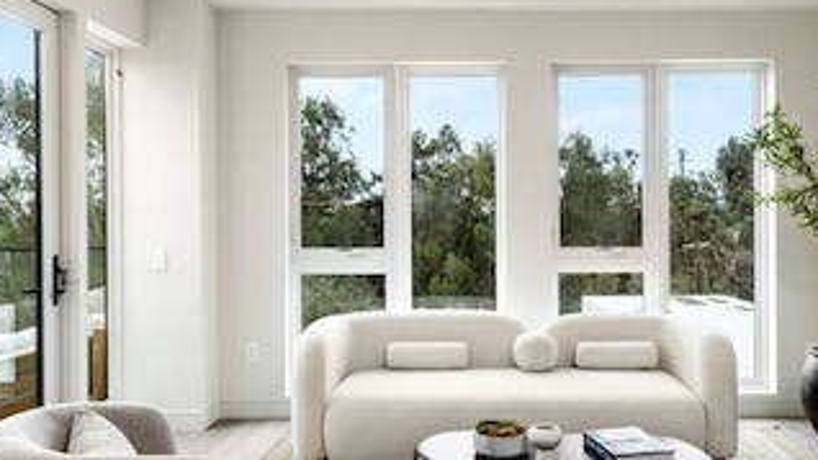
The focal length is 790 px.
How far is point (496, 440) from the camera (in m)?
2.889
